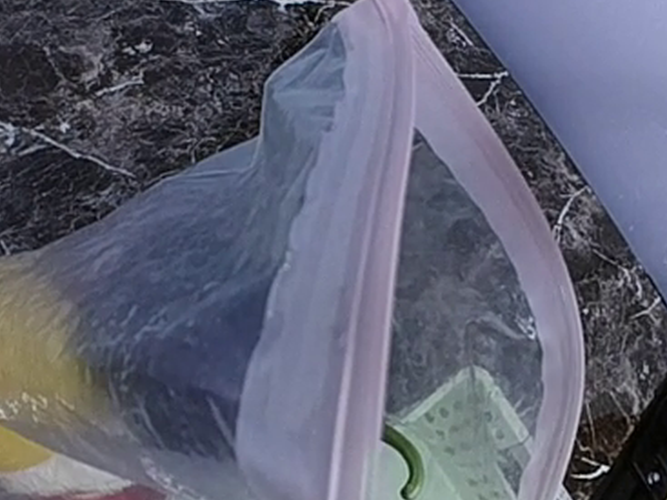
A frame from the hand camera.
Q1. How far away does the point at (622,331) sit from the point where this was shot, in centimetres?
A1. 62.8 cm or so.

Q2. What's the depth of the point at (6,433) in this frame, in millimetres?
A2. 197 mm or so.

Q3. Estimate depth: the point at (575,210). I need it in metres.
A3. 0.681 m from the camera.

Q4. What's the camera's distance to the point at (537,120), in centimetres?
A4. Looks like 72.8 cm.

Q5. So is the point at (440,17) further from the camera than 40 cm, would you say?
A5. yes

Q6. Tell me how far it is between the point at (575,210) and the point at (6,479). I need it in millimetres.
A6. They're about 636 mm apart.

